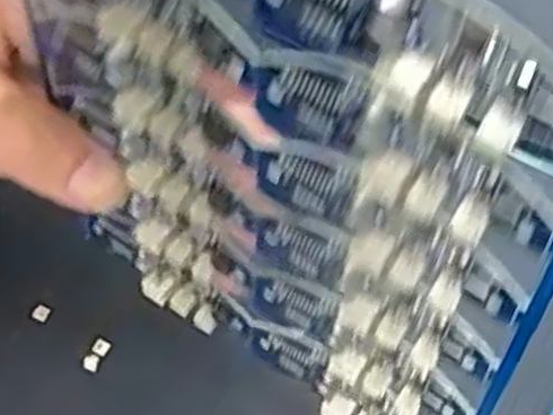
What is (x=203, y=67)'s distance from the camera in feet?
0.583

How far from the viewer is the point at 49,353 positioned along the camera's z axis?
1.000ft

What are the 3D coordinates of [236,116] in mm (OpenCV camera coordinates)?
(-8, -19, 183)

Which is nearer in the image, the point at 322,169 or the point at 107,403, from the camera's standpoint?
the point at 322,169

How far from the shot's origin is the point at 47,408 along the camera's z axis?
0.977ft

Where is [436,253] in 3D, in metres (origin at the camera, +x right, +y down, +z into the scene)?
(0.032, 0.009, 0.171)

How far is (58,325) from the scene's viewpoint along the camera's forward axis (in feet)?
1.012

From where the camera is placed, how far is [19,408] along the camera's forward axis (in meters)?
0.299

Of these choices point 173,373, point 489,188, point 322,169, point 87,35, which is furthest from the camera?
point 173,373

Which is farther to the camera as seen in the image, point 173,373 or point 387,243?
point 173,373

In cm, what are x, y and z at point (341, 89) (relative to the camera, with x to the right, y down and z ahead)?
(1.2, -2.1, 15.3)

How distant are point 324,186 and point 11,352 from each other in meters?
0.169

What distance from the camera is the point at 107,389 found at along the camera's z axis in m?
0.298

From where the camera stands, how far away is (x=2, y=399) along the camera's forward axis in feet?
0.986

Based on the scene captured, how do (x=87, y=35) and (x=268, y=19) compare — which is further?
(x=87, y=35)

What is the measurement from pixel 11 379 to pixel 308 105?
18.4cm

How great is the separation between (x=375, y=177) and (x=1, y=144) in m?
0.108

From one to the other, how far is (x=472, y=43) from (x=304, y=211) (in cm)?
7.5

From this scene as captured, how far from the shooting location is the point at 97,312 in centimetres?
30.7

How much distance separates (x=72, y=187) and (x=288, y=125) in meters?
0.081

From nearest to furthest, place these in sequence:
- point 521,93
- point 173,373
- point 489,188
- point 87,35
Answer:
1. point 521,93
2. point 489,188
3. point 87,35
4. point 173,373

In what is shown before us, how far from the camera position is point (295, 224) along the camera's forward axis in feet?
0.653
